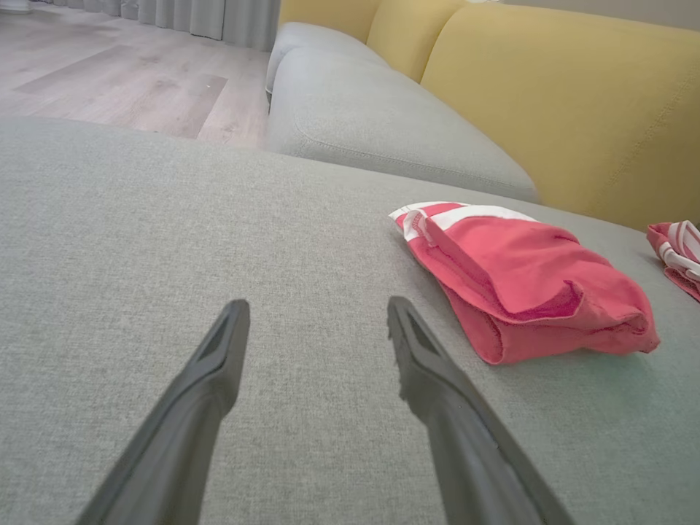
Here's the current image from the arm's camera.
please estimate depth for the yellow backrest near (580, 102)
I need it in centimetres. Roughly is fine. 80 centimetres
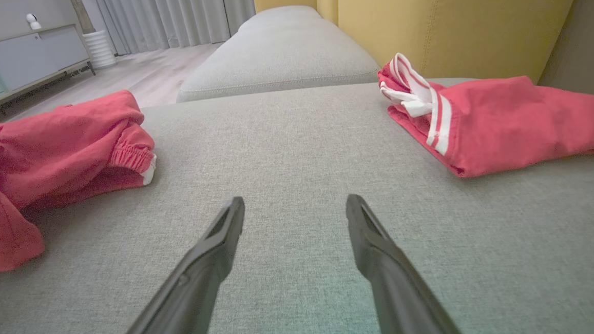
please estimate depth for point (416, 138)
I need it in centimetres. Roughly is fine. 26 centimetres
